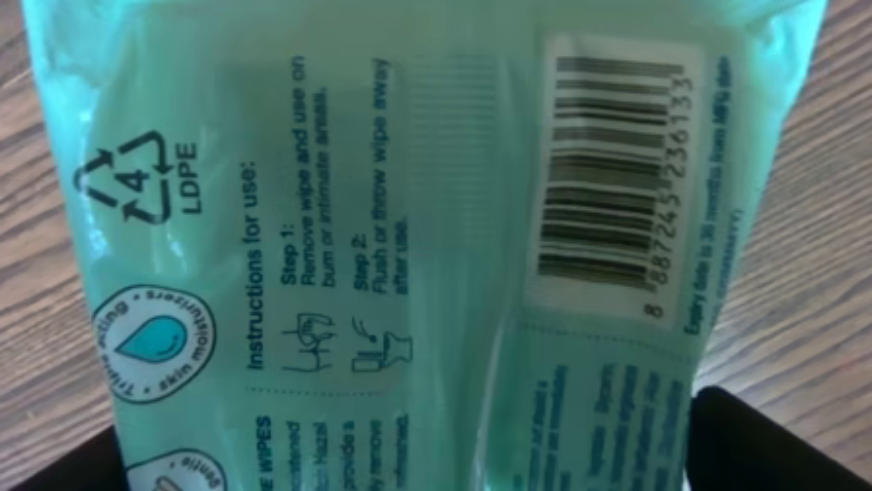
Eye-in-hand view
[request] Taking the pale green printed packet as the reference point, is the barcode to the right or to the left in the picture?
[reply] right
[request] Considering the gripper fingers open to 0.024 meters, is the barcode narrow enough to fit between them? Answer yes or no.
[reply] yes
